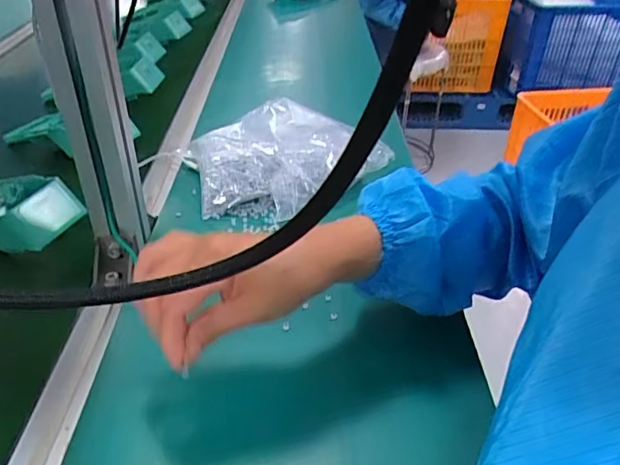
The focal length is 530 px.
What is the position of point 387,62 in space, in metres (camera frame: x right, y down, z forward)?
(0.261, -0.571, 1.799)

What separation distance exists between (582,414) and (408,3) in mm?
1680

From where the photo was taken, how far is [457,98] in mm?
2450

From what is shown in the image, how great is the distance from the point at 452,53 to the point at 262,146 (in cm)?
205.2

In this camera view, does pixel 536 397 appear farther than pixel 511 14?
No

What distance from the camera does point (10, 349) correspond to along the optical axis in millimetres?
487

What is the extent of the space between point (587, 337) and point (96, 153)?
39.1 centimetres

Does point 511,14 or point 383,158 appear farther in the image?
point 511,14

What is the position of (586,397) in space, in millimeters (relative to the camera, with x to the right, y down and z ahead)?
(117, 70, 231)

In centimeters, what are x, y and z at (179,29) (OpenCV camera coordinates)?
(-26.6, -41.4, 106.8)

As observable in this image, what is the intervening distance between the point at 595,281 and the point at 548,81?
2286mm

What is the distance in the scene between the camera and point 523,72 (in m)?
2.239

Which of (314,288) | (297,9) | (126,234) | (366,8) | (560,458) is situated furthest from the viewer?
(366,8)

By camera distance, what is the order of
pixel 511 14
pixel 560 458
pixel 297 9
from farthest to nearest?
pixel 511 14, pixel 297 9, pixel 560 458

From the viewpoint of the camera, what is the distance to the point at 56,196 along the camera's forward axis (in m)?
0.532

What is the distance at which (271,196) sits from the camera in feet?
1.956

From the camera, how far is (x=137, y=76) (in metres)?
0.815

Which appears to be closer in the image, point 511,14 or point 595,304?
point 595,304

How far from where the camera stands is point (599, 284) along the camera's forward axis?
0.779 feet

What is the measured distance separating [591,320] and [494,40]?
2319 mm

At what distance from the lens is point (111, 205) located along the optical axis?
1.575ft

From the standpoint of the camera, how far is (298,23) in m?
1.350

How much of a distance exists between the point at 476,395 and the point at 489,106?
2237 millimetres
